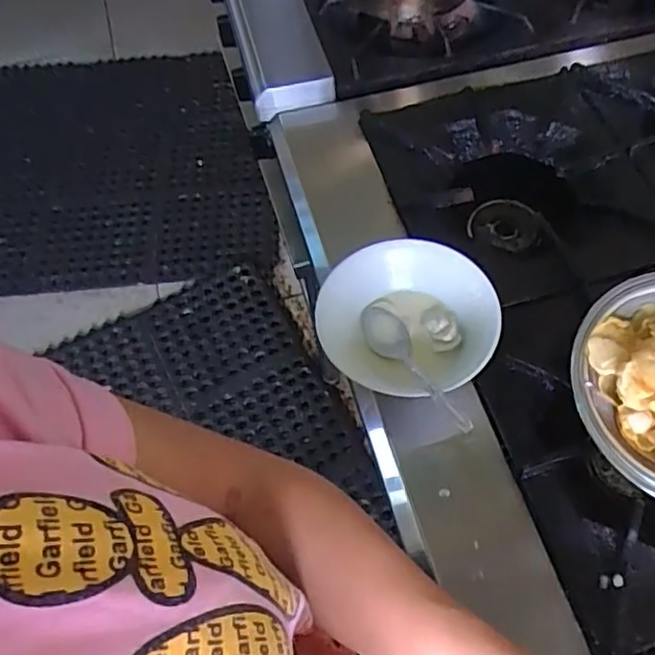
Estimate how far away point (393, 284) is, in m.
0.538
